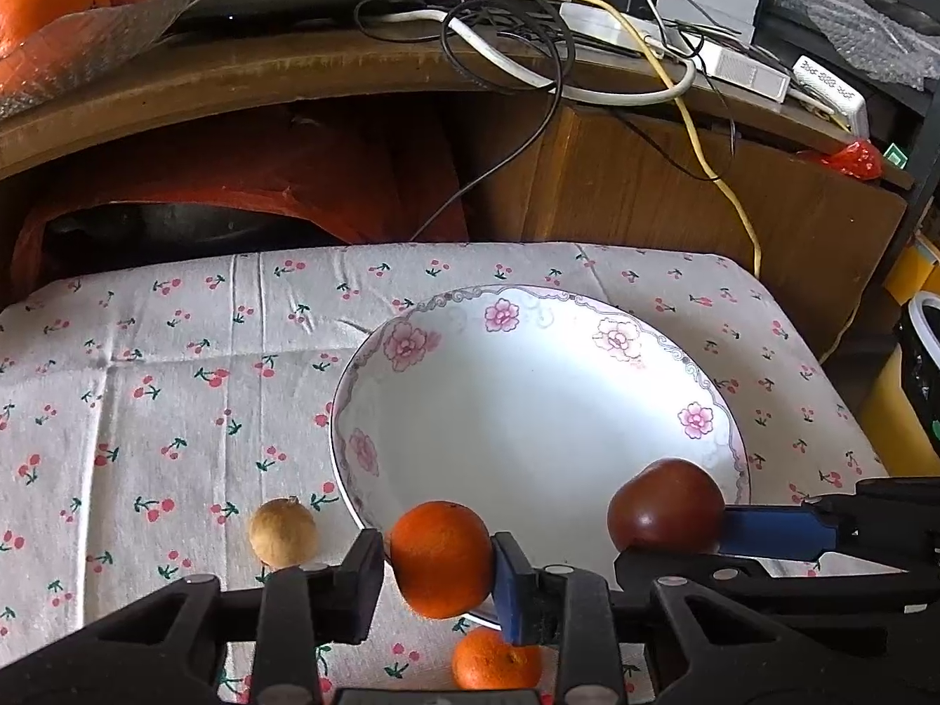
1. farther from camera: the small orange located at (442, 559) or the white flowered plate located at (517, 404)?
the white flowered plate
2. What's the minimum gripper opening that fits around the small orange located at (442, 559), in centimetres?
2.7 cm
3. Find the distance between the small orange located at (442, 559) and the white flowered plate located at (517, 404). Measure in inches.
5.1 in
